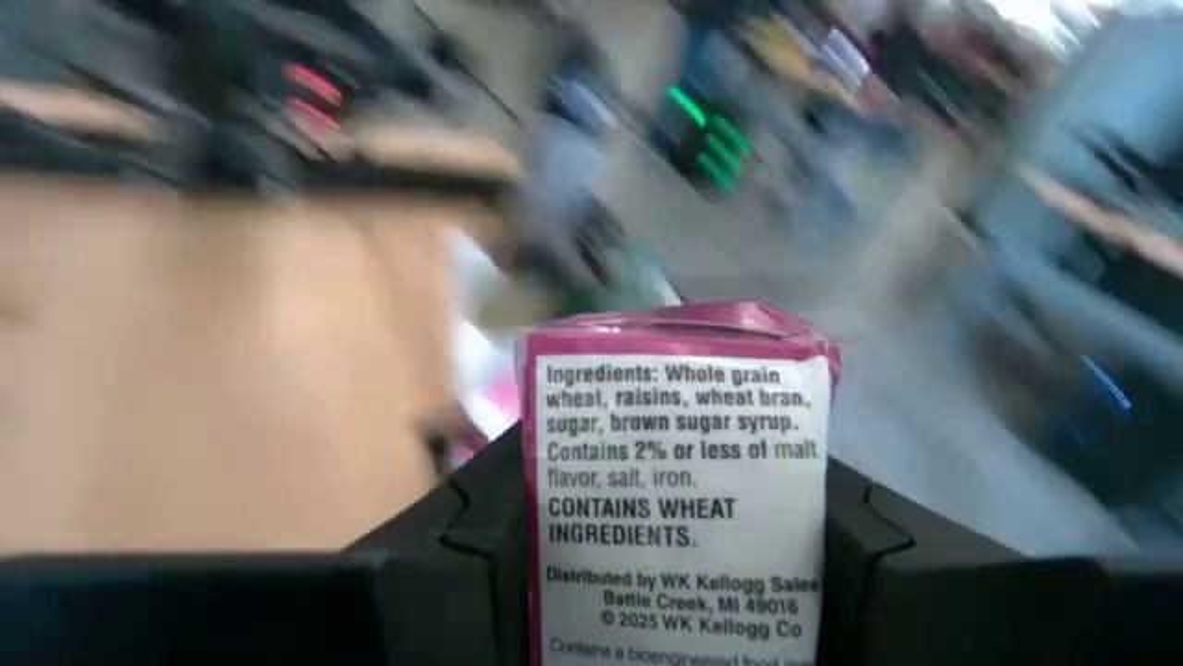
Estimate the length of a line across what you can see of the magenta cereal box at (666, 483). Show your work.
Physical span ≈ 3.6 cm
Edge pixels: (525, 483), (825, 483)
Span in the image = 825 − 525 = 300 px
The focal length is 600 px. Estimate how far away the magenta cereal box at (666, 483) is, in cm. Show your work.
Depth = focal length × physical span ÷ span in the image = 600 × 3.6 ÷ 300 = 7.2 cm
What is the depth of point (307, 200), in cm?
62.4
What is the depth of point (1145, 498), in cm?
213.5
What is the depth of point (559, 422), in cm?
7.5
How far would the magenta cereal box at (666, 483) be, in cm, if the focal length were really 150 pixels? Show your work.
Depth = focal length × physical span ÷ span in the image = 150 × 3.6 ÷ 300 = 1.8 cm
